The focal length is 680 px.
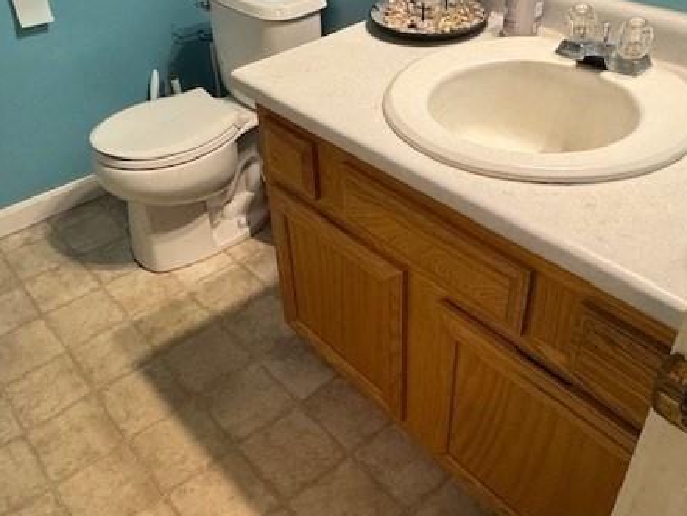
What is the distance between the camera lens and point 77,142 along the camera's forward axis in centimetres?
228

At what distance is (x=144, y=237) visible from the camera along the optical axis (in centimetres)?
202

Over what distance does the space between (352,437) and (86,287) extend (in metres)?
0.97

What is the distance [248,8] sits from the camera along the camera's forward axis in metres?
1.81

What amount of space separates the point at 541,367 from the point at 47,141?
184cm

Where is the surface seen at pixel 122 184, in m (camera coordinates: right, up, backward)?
(-0.60, 0.20, -1.79)

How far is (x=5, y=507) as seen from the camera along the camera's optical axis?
1480 millimetres

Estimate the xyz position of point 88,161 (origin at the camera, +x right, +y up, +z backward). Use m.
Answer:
(-0.90, 0.34, -2.34)

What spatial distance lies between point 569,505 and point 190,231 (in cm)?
134

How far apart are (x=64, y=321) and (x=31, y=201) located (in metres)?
0.57

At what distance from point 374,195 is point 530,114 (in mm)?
367

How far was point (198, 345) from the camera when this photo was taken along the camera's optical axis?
72.3 inches

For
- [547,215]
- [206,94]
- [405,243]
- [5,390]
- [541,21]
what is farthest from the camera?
[206,94]

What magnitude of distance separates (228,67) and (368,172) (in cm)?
112

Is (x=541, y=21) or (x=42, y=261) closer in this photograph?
(x=541, y=21)

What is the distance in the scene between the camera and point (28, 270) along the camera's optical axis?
2108mm

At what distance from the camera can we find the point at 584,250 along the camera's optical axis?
82 centimetres

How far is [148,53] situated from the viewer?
231 cm

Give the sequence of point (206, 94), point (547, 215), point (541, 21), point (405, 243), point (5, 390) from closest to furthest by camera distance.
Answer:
point (547, 215)
point (405, 243)
point (541, 21)
point (5, 390)
point (206, 94)

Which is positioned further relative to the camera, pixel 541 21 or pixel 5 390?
pixel 5 390

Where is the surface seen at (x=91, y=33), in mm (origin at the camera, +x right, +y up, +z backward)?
(-822, 731, -2140)

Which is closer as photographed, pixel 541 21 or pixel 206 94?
pixel 541 21

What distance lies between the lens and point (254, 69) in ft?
4.17
